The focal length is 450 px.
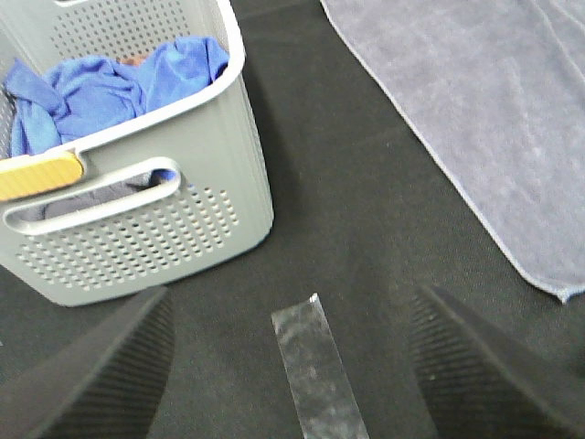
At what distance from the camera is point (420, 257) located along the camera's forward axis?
15.96 inches

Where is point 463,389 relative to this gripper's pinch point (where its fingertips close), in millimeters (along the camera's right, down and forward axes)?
(35, 6, -30)

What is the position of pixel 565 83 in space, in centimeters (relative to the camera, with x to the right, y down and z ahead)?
(30.7, -13.0, 51.0)

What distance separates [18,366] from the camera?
40.1cm

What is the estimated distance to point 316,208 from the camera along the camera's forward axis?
0.46 meters

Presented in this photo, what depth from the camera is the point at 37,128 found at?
0.47m

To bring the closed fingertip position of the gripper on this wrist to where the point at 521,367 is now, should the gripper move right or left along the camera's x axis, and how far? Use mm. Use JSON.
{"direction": "right", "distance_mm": 40}

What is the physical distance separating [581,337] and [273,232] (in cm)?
26.8

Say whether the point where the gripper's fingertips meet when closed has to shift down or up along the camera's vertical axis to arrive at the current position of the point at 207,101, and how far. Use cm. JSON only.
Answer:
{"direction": "up", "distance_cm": 9.4}

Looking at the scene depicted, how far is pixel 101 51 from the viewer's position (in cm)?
60.0

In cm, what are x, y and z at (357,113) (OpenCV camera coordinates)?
(7.9, -10.1, 53.4)

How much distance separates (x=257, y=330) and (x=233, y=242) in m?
0.08

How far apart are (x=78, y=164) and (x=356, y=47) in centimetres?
44.3

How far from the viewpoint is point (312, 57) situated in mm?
617

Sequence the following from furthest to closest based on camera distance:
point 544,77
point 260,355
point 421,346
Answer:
point 544,77 → point 260,355 → point 421,346

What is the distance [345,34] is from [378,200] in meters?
0.30

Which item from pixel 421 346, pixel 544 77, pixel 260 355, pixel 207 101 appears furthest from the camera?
pixel 544 77

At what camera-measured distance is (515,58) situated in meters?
0.55

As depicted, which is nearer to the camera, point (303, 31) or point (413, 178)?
point (413, 178)

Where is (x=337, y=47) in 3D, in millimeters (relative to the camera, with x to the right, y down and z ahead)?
(65, -210, 623)

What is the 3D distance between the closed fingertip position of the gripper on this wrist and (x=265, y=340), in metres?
0.28

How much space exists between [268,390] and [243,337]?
0.162 feet

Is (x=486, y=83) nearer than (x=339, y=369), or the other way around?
(x=339, y=369)

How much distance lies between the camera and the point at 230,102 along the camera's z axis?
31.0 centimetres

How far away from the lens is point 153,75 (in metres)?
0.51

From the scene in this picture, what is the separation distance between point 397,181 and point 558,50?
27.6cm

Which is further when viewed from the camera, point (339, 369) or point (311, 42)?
point (311, 42)
